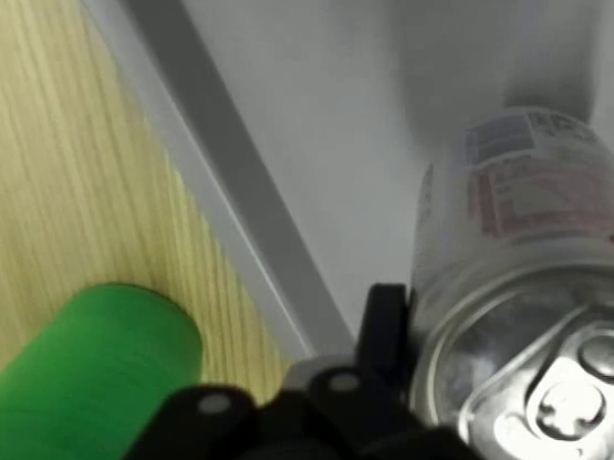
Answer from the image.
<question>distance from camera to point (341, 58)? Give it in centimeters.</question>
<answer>About 24.2 centimeters.</answer>
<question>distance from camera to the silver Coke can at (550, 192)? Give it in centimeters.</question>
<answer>About 15.3 centimeters.</answer>
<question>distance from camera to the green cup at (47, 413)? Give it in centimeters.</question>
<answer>About 23.7 centimeters.</answer>
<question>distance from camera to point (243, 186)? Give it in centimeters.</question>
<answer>About 26.0 centimeters.</answer>
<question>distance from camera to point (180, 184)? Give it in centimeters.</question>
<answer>About 27.7 centimeters.</answer>
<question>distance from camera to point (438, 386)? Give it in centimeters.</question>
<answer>About 13.9 centimeters.</answer>
